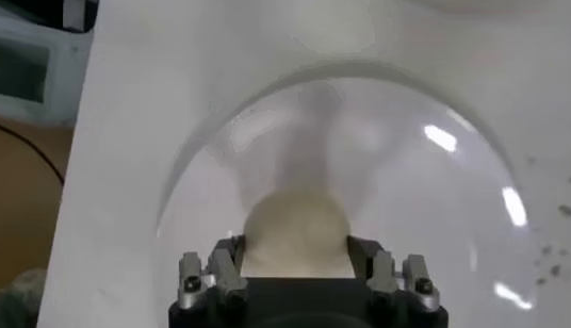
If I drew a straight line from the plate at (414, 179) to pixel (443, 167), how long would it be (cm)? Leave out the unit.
2.5
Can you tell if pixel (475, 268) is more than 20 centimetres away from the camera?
yes
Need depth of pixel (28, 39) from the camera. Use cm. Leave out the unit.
73.7
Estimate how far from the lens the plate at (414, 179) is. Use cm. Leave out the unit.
29.8
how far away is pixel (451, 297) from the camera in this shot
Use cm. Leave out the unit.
30.7
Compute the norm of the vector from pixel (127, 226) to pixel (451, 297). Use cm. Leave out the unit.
28.5
